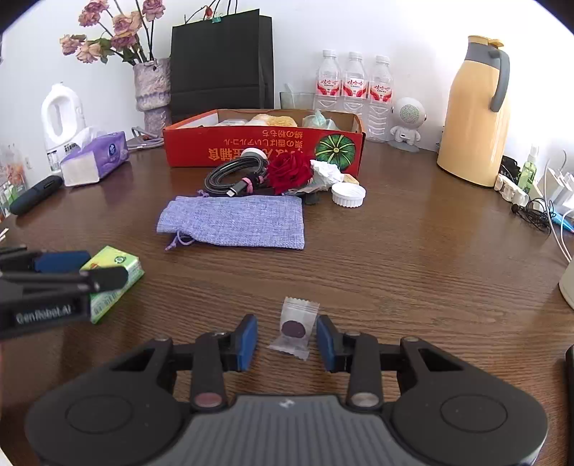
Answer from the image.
At what distance from the camera does the spot at pixel (438, 104) appear? -> About 20.4in.
At what distance from the camera does the spot at pixel (179, 88) appear? -> About 21.2in.
At what distance from the camera does the white cap @ (348, 195) appear? -> About 11.6in.
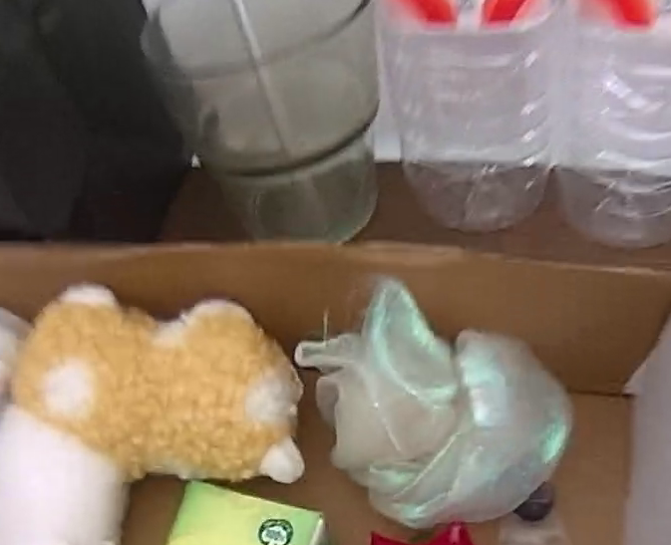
At what distance from the camera does the box floor @ (601, 473) appear? -> About 9.0in.
At what distance from the camera does the spot at pixel (310, 384) appear? -> About 10.5in.
At what distance from the camera does the plush toy @ (120, 419) appear? -> About 8.9in.
